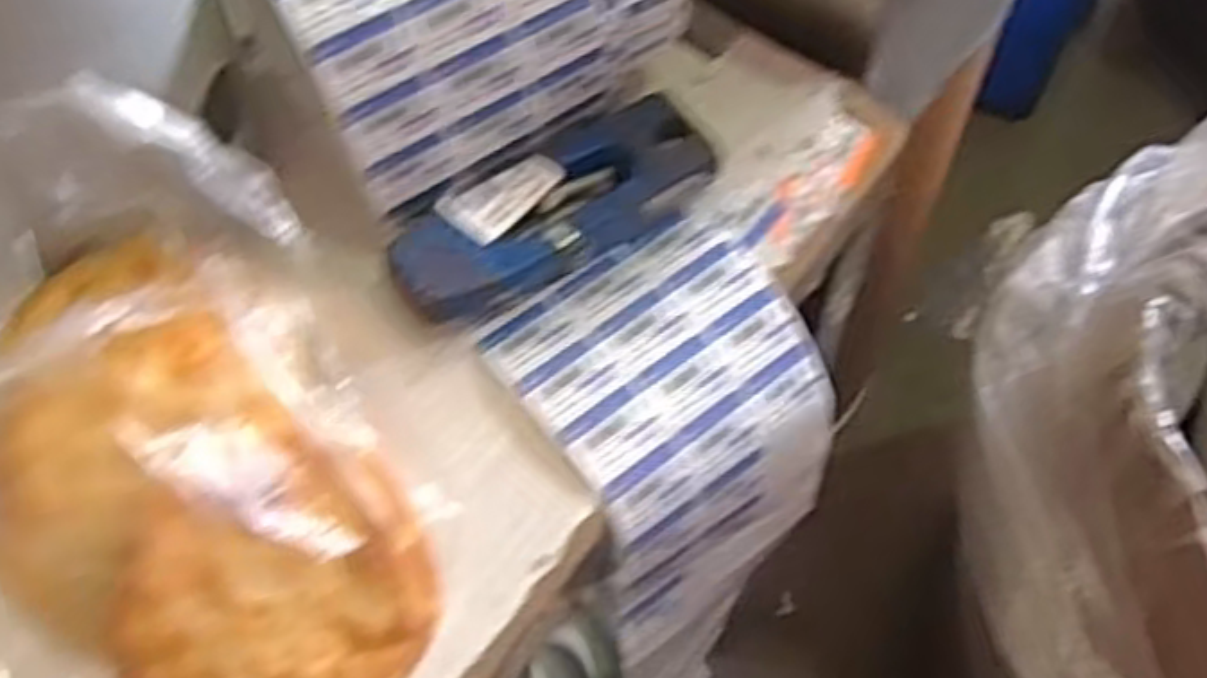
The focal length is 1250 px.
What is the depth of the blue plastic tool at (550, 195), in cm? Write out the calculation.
Edge pixels: (395, 287), (698, 134)
Physical size across the view ≈ 13.0 cm
Size in the image = √((698 - 395)² + (287 - 134)²) = 339 px
Distance = focal length · physical size / size in the image = 1250 · 13.0 / 339 = 47.9 cm
